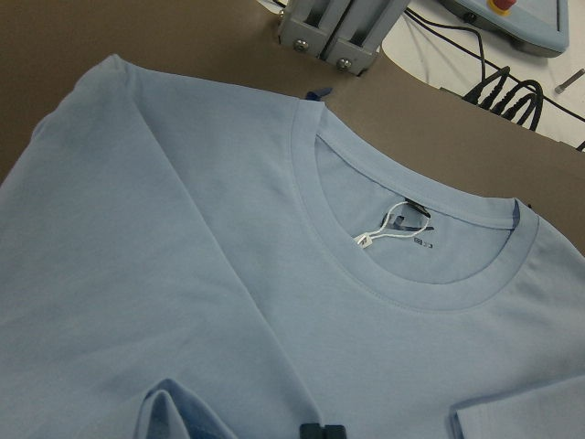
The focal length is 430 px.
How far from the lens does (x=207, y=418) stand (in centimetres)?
18.0

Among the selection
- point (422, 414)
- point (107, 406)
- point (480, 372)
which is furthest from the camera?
point (480, 372)

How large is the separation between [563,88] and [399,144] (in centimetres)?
43.2

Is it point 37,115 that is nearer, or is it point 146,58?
point 37,115

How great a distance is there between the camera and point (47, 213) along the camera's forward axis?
19.9cm

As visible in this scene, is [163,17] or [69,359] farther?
[163,17]

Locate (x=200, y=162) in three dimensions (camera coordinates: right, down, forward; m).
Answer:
(-0.052, -0.033, 0.238)

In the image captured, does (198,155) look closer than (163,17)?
Yes

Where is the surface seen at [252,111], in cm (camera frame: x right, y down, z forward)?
(-2.5, -6.9, 26.3)

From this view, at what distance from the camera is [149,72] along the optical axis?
9.81 inches

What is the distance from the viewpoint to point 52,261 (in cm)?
19.1

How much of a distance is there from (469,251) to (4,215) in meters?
0.265

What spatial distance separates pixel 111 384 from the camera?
7.15 inches

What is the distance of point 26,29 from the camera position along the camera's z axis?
23.5 centimetres

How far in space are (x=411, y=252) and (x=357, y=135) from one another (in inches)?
3.39

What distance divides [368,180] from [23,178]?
0.631 feet

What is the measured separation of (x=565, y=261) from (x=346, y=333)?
7.33 inches

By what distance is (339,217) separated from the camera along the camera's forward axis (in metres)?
0.259

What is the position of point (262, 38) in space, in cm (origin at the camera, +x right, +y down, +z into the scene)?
(-2.1, -12.5, 29.1)

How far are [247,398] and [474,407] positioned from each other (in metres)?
0.131

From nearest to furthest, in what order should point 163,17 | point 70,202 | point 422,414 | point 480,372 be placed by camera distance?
point 70,202
point 422,414
point 480,372
point 163,17

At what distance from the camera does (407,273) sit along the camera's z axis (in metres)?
0.259

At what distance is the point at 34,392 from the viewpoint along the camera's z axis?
0.560ft
